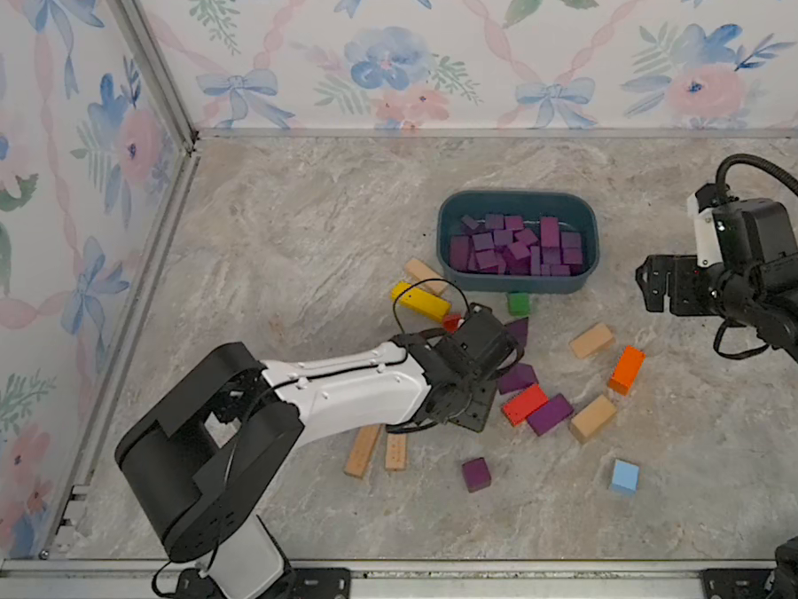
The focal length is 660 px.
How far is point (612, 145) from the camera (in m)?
1.22
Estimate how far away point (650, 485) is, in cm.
84.3
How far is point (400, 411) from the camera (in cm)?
61.8
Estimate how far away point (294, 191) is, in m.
1.15
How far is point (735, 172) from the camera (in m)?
1.18
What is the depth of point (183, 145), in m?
1.25
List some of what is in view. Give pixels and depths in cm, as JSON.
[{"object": "red rectangular brick", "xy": [516, 409], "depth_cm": 90.3}, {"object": "natural wood brick", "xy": [599, 337], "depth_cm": 96.5}, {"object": "teal plastic storage bin", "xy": [516, 241], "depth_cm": 104.1}]
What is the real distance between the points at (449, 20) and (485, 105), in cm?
19.2
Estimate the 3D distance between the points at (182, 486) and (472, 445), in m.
0.44
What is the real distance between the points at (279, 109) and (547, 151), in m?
0.50
